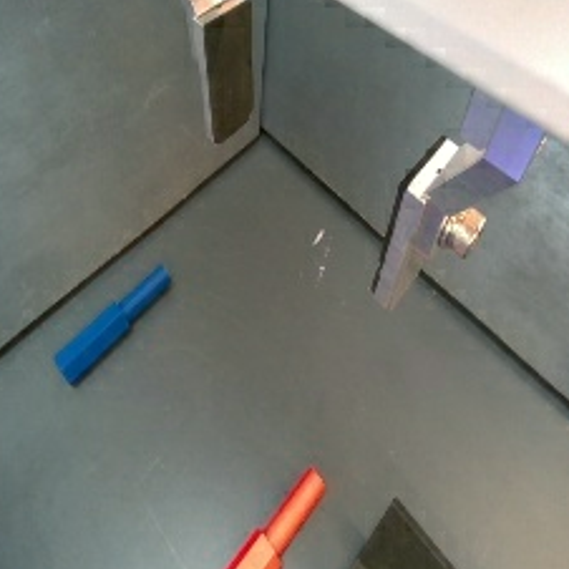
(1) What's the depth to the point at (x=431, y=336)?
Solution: 33.3 centimeters or so.
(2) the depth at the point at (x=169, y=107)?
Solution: Estimated at 37.3 centimeters.
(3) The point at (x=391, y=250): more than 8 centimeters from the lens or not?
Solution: Yes
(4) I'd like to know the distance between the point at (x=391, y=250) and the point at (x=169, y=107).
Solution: My estimate is 31.2 centimeters.
